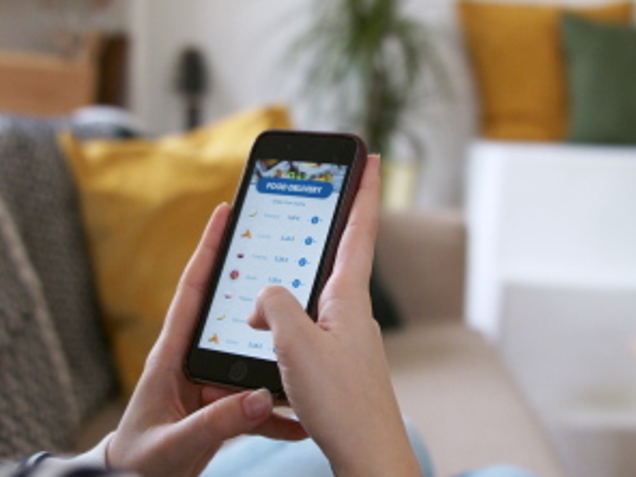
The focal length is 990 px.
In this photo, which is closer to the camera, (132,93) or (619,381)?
(619,381)

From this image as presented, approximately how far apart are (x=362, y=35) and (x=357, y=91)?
6.8 inches

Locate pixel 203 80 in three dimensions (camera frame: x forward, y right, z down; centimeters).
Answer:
(304, -35, -49)

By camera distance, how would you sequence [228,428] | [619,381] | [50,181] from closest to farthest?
[228,428] → [50,181] → [619,381]

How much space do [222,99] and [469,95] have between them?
0.79 meters

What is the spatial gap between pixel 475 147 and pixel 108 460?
2.47 meters

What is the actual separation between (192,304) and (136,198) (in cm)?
83

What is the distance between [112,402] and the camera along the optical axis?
1317 millimetres

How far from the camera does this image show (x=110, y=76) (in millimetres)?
2824

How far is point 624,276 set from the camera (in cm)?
252

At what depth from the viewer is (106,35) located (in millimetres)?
2832

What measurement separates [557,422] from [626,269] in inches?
22.4

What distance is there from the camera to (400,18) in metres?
2.91

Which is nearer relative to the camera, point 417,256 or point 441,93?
point 417,256

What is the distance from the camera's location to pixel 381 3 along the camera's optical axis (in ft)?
9.17

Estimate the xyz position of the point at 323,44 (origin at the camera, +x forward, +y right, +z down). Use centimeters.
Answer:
(301, 2, -59)

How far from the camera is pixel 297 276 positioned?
547 mm

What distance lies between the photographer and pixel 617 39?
291cm

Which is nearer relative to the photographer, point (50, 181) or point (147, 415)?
point (147, 415)

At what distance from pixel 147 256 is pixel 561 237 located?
1544 mm

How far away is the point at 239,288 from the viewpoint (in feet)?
1.82

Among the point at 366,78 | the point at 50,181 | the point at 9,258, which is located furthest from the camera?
the point at 366,78

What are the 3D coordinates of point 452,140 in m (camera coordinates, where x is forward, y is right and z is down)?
(3.17, 0.43, -0.31)
